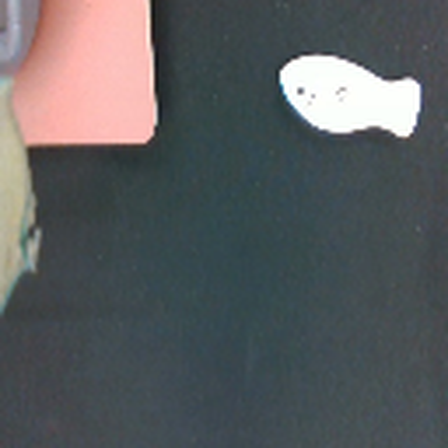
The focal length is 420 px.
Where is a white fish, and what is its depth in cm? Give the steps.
Location: (351, 96)
Edges: (284, 92), (416, 98)
Apparent size = sqrt((416 - 284)^2 + (98 - 92)^2) = 132 px
Physical size ≈ 9.1 cm
Depth = focal length * physical size / apparent size = 420 * 9.1 / 132 = 29.0 cm
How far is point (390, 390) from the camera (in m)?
0.37
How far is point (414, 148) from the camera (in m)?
0.30
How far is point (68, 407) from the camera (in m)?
0.37
